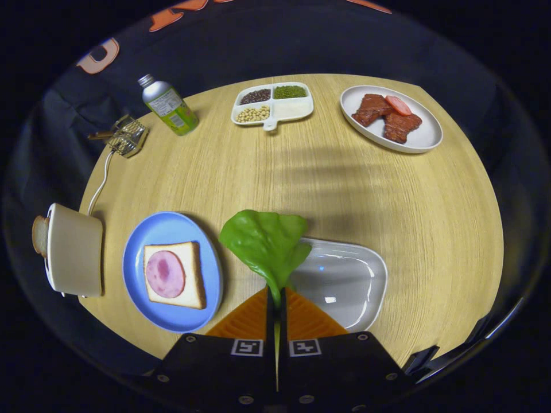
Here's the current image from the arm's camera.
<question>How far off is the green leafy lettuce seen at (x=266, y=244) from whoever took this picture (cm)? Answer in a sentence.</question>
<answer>The depth of the green leafy lettuce seen at (x=266, y=244) is 14.9 cm.</answer>
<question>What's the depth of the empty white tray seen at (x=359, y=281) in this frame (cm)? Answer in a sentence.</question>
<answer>The empty white tray seen at (x=359, y=281) appears at a camera distance of 18.7 cm.</answer>
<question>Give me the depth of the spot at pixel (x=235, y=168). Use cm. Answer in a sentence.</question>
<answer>The camera sees the spot at pixel (x=235, y=168) at a depth of 29.3 cm.</answer>
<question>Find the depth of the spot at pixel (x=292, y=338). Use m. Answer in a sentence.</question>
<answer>The camera is separated from the spot at pixel (x=292, y=338) by 0.072 m.</answer>
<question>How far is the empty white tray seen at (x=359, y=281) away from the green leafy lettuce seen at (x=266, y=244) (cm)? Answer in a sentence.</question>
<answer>The direct distance between the empty white tray seen at (x=359, y=281) and the green leafy lettuce seen at (x=266, y=244) works out to 12.8 cm.</answer>
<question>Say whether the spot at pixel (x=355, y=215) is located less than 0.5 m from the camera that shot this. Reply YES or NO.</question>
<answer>YES.</answer>
